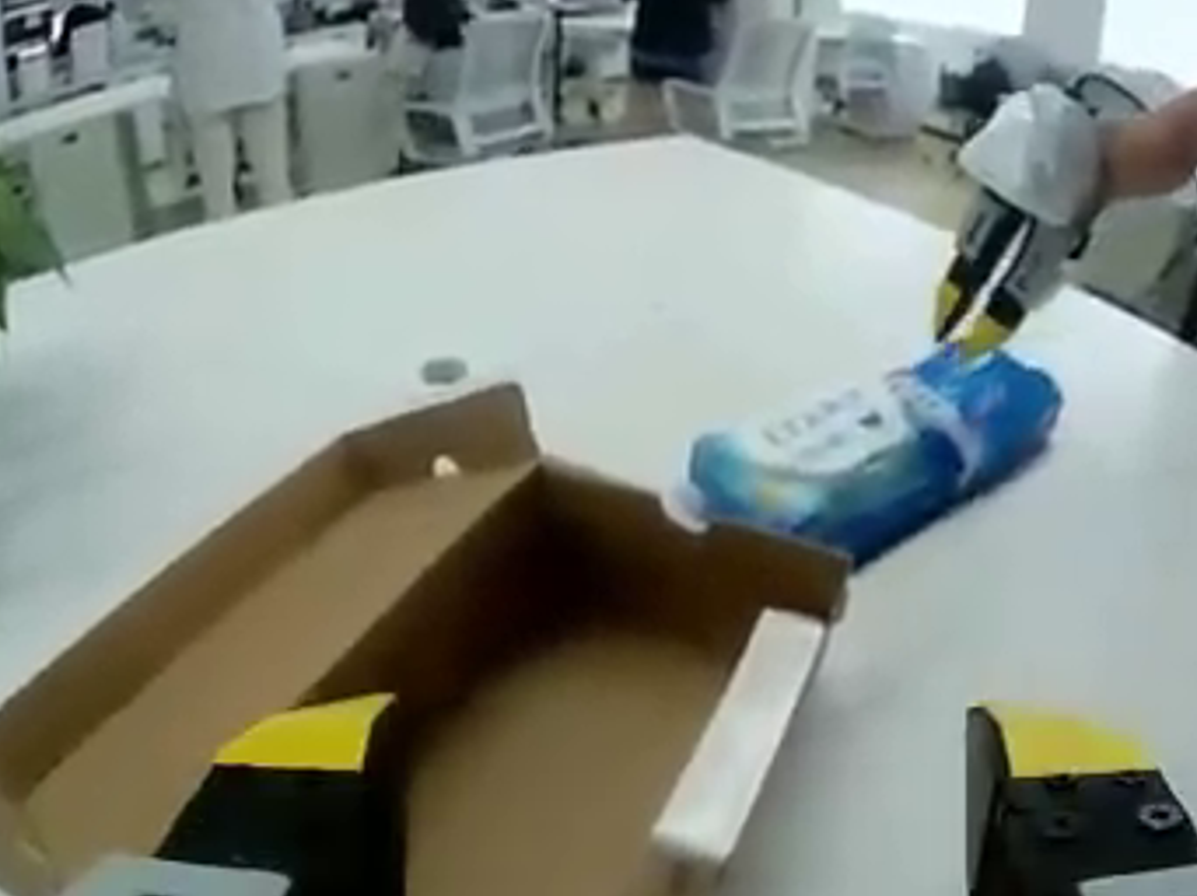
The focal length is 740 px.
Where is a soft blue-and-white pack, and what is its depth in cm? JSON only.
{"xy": [866, 463], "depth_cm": 39.6}
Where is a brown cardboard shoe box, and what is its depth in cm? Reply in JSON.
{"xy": [603, 656], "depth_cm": 35.3}
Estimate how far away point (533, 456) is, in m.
0.352
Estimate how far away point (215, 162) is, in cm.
226.4
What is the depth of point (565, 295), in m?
0.705
